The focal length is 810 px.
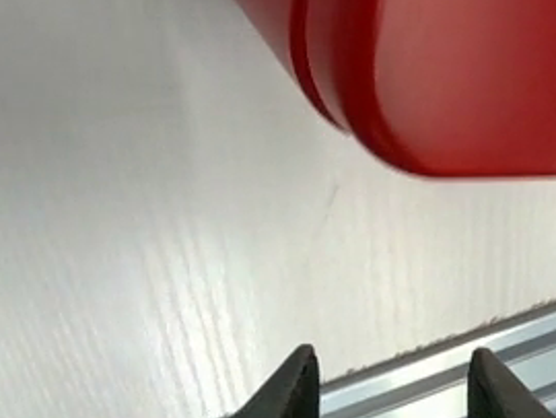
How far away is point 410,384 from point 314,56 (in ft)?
0.558

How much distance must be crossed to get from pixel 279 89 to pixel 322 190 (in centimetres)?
3.1

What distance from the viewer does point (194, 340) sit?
0.724 feet

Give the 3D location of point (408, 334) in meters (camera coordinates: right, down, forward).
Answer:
(0.041, 0.039, 0.247)

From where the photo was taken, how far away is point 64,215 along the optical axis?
188 millimetres

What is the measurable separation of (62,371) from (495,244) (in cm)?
12.5

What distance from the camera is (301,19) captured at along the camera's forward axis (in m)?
0.119

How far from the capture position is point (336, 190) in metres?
0.207

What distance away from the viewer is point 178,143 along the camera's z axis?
18.6 cm

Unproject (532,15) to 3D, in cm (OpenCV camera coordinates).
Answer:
(3.5, -2.7, 11.0)

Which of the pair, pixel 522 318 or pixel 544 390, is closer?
pixel 522 318

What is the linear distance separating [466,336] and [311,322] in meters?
0.059

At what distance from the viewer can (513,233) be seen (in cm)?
23.6

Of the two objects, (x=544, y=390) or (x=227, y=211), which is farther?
(x=544, y=390)

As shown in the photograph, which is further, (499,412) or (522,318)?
(522,318)

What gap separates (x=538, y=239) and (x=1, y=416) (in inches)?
6.24

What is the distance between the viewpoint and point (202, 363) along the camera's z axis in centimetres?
22.6

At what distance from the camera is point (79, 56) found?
169mm

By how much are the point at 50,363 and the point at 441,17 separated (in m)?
0.145

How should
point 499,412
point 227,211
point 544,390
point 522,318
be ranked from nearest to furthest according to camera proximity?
1. point 499,412
2. point 227,211
3. point 522,318
4. point 544,390

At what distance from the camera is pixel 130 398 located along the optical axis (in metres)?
0.225

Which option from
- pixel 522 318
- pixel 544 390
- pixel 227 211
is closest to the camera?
pixel 227 211

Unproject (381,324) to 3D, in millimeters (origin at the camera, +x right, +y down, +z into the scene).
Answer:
(31, 35, 241)
